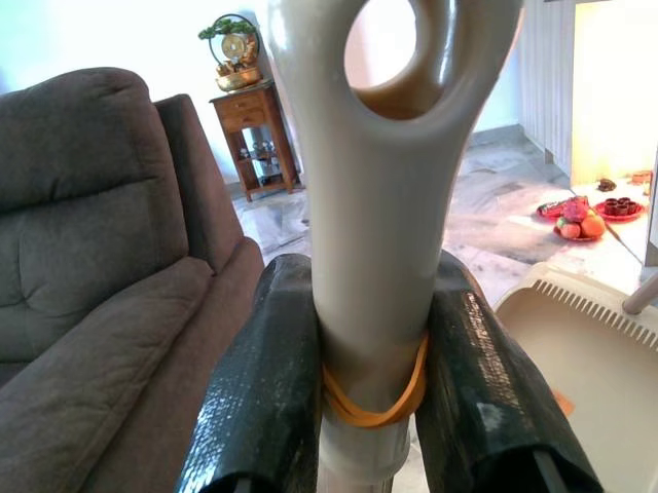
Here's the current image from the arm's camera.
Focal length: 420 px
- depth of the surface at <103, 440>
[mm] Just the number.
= 530
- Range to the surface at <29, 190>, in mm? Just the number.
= 842
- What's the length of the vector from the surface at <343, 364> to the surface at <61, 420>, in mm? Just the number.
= 596
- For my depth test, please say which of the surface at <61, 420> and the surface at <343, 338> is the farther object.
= surface at <61, 420>
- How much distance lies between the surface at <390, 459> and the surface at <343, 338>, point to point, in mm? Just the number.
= 36
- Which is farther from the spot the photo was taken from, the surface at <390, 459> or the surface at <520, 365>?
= surface at <390, 459>
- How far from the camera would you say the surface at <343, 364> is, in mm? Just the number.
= 71
